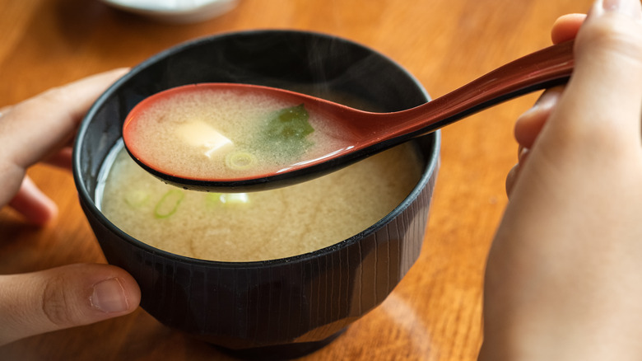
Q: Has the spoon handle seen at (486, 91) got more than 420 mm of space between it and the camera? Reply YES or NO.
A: NO
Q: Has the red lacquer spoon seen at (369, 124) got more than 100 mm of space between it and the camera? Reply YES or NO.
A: YES
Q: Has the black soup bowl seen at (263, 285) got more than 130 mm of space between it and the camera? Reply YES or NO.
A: YES
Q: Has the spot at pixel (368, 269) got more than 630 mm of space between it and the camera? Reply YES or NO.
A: NO
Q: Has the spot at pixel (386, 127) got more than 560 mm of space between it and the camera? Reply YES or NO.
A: NO
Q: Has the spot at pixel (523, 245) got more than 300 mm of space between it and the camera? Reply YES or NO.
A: NO
